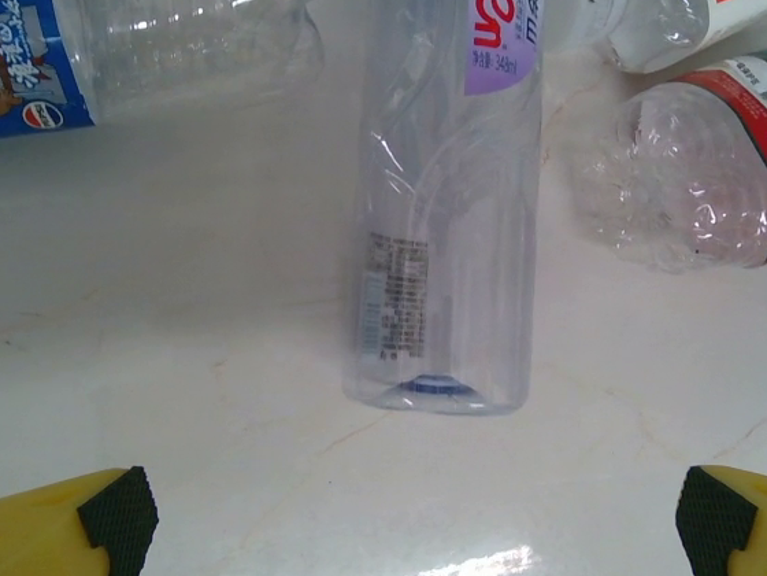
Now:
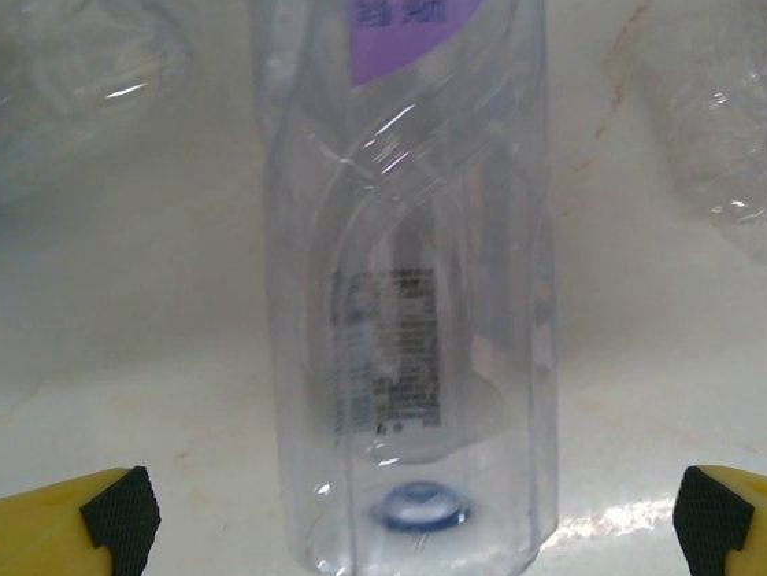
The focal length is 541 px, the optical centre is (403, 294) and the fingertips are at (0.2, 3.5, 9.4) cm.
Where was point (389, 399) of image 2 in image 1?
[390, 332]
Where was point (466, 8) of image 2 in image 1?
[524, 71]
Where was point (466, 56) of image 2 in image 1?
[520, 96]
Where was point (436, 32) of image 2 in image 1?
[511, 78]
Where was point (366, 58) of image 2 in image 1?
[474, 82]
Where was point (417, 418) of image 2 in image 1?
[406, 350]
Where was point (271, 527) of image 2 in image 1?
[286, 429]
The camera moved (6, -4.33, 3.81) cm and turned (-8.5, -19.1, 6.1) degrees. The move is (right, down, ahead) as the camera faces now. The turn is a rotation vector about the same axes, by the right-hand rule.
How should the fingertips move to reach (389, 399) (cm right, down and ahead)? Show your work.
Match in image 1: (390, 332)
Lens distortion: small
With the camera's turn undone = (390, 332) rotated by (8.5, 19.1, -6.1) degrees = (576, 242)
Disparity in x = 576 − 389 = 187 px
Pixels from centre = 576 − 403 = 173 px
Depth = (focal length × move right − pixels from centre × move ahead) ÷ disparity = (541 × 6 − 173 × 3.81) ÷ 187 = (3246 − 659.13) ÷ 187 = 2586.87 ÷ 187 = 13.8 cm
Right of the camera = (x − centre x) × depth ÷ focal length = (389 − 403) × 13.8 ÷ 541 = -0.4 cm
Down from the camera = (y − centre y) × depth ÷ focal length = (399 − 294) × 13.8 ÷ 541 = 2.7 cm
From the fingertips = (right, down, depth) − fingertips = (-0.4, 2.7, 13.8) − (0.2, 3.5, 9.4) = (-0.6, -0.8, 4.4) cm
Between the fingers? no
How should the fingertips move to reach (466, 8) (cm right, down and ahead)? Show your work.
Match in image 1: (524, 71)
Lens distortion: small
With the camera's turn undone = (524, 71) rotated by (8.5, 19.1, -6.1) degrees = (721, -98)
Disparity in x = 721 − 466 = 255 px
Pixels from centre = 721 − 403 = 318 px
Depth = (focal length × move right − pixels from centre × move ahead) ÷ disparity = (541 × 6 − 318 × 3.81) ÷ 255 = (3246 − 1211.58) ÷ 255 = 2034.42 ÷ 255 = 8.0 cm
Right of the camera = (x − centre x) × depth ÷ focal length = (466 − 403) × 8.0 ÷ 541 = 0.9 cm
Down from the camera = (y − centre y) × depth ÷ focal length = (8 − 294) × 8.0 ÷ 541 = -4.2 cm
From the fingertips = (right, down, depth) − fingertips = (0.9, -4.2, 8.0) − (0.2, 3.5, 9.4) = (0.7, -7.7, -1.4) cm
Between the fingers? no
